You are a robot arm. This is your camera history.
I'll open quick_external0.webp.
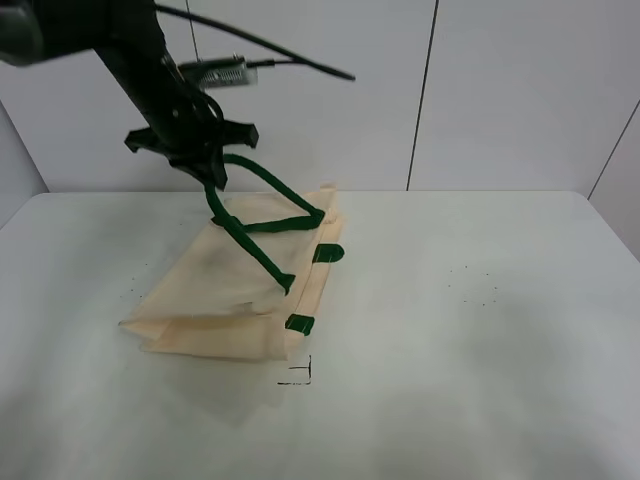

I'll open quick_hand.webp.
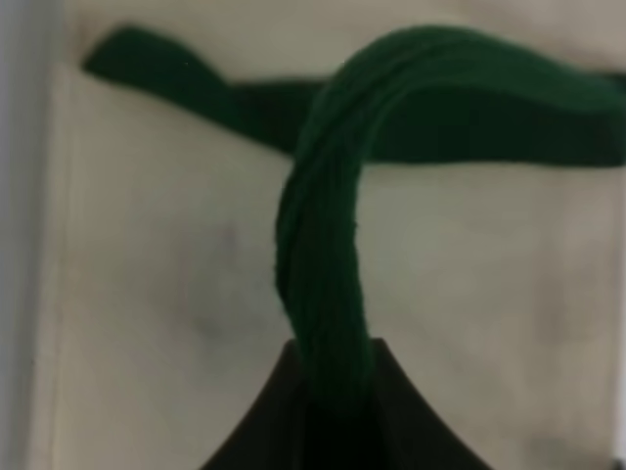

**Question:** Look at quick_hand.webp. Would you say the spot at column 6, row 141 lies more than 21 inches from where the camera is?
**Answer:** No

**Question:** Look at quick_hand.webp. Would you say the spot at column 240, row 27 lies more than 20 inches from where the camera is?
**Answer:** No

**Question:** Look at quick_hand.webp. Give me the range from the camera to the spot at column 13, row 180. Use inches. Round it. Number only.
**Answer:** 10

